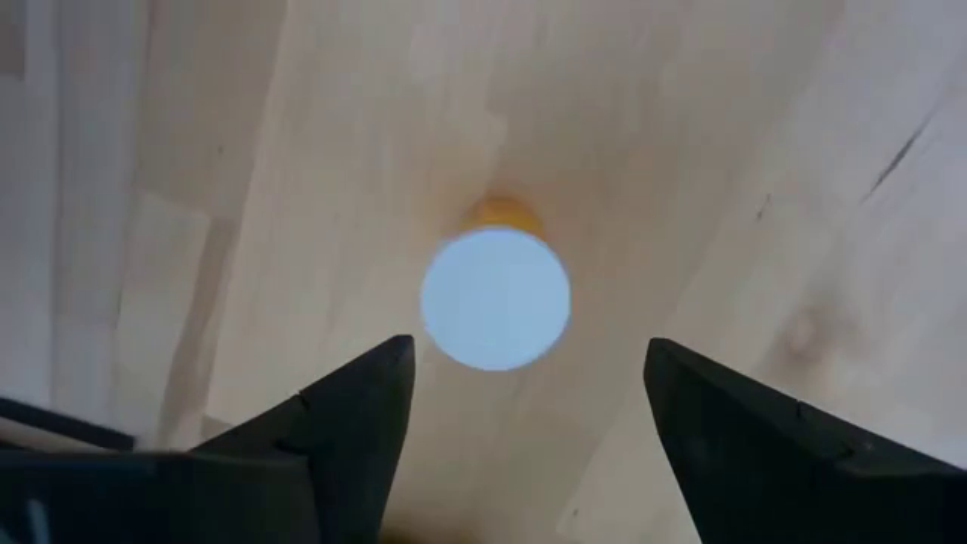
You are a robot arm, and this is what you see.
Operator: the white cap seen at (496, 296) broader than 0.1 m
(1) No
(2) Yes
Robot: (1)
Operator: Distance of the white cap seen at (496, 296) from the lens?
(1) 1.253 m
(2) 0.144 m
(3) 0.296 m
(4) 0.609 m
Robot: (2)
